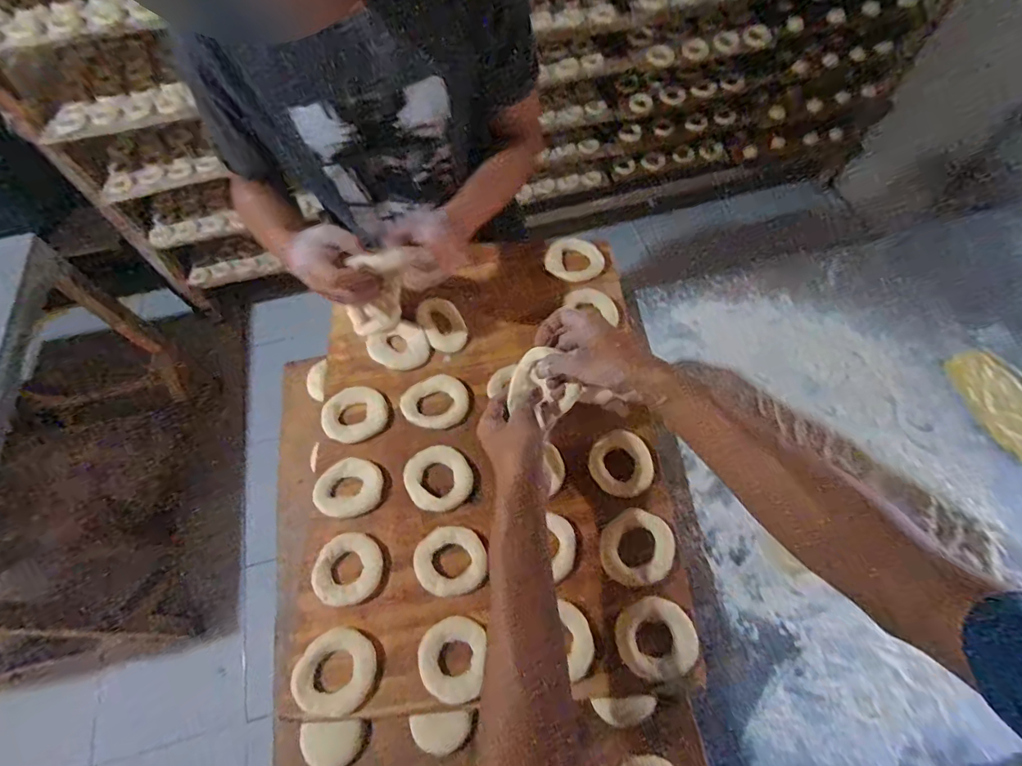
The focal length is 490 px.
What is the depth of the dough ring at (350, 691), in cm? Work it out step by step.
Edge pixels: (333, 628), (333, 718)
Real span ≈ 9.0 cm
Span in the image = 718 - 628 = 90 px
Depth = focal length × real span / span in the image = 490 × 9.0 / 90 = 49.0 cm
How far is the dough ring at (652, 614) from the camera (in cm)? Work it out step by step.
Edge pixels: (657, 596), (657, 682)
Real span ≈ 8.9 cm
Span in the image = 682 - 596 = 86 px
Depth = focal length × real span / span in the image = 490 × 8.9 / 86 = 50.7 cm
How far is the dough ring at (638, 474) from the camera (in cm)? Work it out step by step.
Edge pixels: (621, 429), (621, 498)
Real span ≈ 8.2 cm
Span in the image = 498 - 429 = 69 px
Depth = focal length × real span / span in the image = 490 × 8.2 / 69 = 58.2 cm
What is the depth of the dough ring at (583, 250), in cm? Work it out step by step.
Edge pixels: (543, 261), (605, 261)
Real span ≈ 9.3 cm
Span in the image = 605 - 543 = 62 px
Depth = focal length × real span / span in the image = 490 × 9.3 / 62 = 73.5 cm
